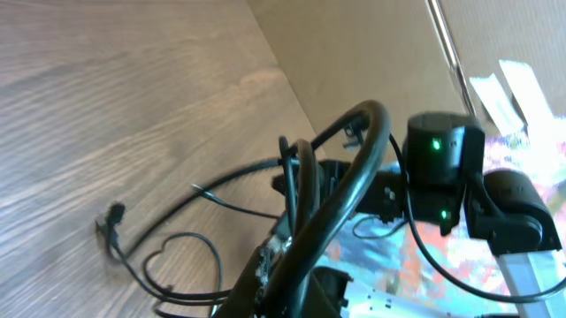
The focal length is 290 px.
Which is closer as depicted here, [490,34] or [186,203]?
[186,203]

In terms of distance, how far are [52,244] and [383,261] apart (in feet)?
3.593

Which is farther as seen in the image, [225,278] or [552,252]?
[225,278]

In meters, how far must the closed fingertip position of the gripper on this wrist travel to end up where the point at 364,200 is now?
0.260

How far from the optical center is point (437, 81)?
759 mm

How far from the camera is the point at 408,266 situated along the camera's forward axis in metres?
1.107

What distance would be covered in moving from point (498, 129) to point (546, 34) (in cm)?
23.3

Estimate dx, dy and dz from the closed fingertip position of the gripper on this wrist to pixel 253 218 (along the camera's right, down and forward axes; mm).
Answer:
(-62, 89, 501)

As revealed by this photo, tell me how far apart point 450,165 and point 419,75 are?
22.44 inches

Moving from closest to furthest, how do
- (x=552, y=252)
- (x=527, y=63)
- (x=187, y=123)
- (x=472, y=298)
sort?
1. (x=552, y=252)
2. (x=187, y=123)
3. (x=527, y=63)
4. (x=472, y=298)

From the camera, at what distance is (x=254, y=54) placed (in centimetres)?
79.1

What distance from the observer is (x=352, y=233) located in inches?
44.84

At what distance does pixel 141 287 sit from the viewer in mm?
380

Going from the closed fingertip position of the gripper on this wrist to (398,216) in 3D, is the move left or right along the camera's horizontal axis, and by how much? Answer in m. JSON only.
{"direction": "right", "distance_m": 0.132}

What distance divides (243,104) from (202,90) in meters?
0.123

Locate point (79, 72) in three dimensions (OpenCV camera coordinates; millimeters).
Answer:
(-282, -119, 392)

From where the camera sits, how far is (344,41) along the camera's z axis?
800 mm

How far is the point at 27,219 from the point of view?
12.01 inches

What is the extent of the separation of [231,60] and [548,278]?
0.672 metres

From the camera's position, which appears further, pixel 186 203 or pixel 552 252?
pixel 186 203

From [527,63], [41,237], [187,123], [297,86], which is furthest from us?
[297,86]

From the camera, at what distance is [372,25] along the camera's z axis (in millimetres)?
754

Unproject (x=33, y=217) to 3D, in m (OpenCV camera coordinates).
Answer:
(-0.272, 0.063, 0.309)

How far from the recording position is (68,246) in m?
0.327

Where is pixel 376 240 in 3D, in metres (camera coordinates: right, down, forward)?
(0.358, 0.315, 1.111)

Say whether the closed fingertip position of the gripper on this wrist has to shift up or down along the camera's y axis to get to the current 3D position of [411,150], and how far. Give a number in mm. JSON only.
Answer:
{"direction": "up", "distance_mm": 43}

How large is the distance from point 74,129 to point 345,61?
0.682 m
